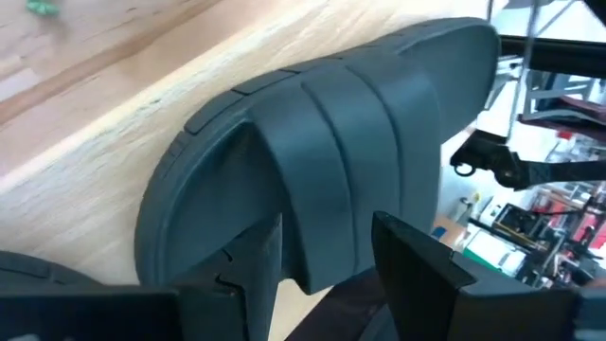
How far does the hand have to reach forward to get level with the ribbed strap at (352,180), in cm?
2.6 centimeters
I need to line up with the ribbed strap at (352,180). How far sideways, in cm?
1.0 centimeters to the right
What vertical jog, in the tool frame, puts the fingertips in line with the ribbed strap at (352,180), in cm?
0.7 centimeters up
